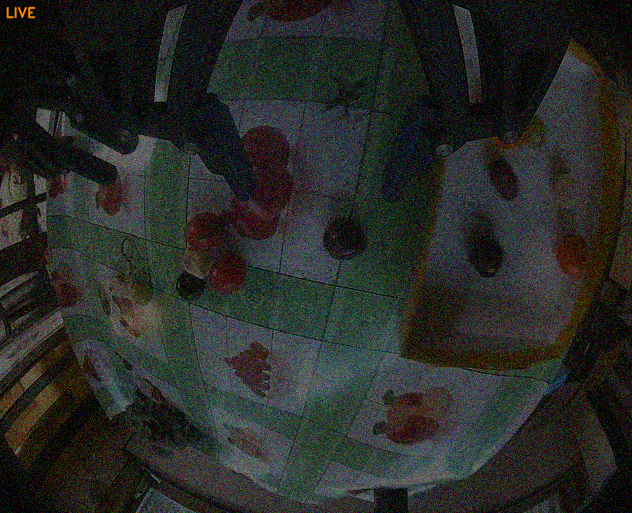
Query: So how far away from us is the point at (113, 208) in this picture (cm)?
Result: 21.2 centimetres
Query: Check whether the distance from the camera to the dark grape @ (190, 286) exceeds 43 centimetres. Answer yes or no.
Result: no
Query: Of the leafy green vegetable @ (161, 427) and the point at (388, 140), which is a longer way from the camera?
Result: the leafy green vegetable @ (161, 427)
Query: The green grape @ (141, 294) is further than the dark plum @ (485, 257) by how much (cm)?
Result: 7.7 centimetres
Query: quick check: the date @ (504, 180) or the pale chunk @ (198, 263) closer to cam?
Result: the date
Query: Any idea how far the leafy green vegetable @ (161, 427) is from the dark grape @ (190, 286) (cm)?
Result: 35.7 centimetres
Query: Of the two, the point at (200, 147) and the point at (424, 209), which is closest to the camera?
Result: the point at (200, 147)
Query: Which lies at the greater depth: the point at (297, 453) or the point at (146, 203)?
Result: the point at (297, 453)
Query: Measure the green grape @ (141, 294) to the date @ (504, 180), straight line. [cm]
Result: 35.3 centimetres
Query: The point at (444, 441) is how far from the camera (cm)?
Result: 19.5 centimetres
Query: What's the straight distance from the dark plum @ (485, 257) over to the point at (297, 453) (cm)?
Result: 35.0 centimetres
